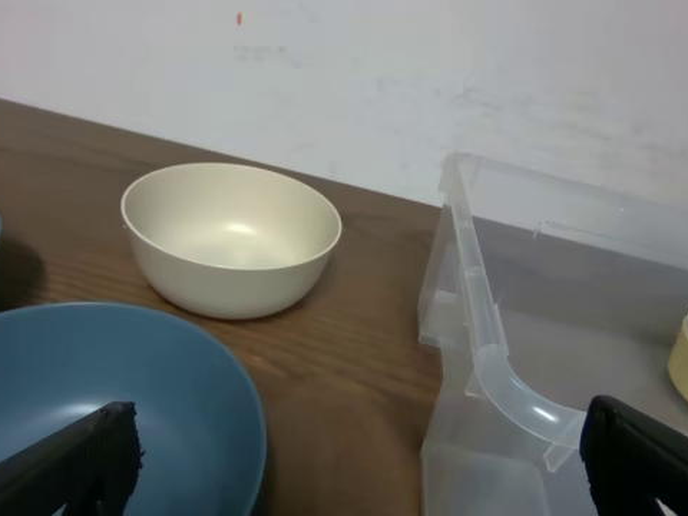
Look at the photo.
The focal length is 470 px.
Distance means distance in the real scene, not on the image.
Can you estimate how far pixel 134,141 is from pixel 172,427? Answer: 439mm.
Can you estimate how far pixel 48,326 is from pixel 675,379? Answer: 454mm.
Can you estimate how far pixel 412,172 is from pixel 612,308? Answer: 280mm.
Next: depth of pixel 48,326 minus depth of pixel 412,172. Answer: -339mm.
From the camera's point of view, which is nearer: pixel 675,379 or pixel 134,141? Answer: Pixel 675,379.
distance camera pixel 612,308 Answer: 427mm.
